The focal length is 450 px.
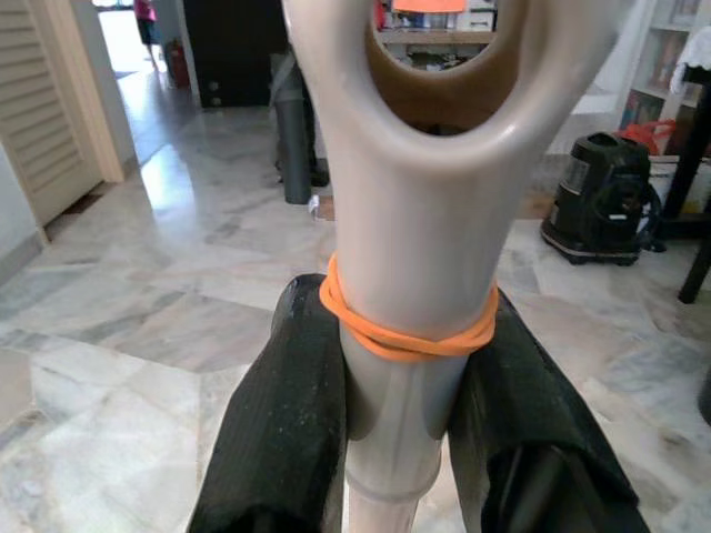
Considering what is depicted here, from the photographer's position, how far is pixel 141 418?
1078mm

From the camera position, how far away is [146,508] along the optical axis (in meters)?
0.897

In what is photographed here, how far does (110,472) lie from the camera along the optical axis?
962mm

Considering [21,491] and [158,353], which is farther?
[158,353]

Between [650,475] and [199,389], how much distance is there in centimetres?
104.7

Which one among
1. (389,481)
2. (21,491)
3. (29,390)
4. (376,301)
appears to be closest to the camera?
(376,301)

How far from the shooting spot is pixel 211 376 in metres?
1.190

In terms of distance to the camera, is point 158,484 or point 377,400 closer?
point 377,400

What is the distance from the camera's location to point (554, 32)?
6.0 centimetres

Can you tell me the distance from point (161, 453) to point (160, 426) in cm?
7.6

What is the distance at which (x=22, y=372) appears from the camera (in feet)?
3.973

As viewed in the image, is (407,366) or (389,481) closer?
(407,366)

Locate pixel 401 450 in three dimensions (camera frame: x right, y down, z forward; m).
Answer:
(0.008, 0.034, 0.083)

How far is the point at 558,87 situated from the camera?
62 mm

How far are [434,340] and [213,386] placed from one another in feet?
3.939

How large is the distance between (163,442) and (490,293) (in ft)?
3.716

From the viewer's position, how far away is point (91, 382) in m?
1.177

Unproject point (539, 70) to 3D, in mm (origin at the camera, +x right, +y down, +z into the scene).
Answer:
(25, -27, 63)

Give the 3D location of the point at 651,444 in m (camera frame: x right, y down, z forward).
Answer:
(0.653, 0.399, 1.008)

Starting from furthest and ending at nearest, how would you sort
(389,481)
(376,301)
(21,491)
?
(21,491) → (389,481) → (376,301)

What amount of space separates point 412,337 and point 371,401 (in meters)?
0.018

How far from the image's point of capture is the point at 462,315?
0.060m

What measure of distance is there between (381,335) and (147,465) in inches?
43.54
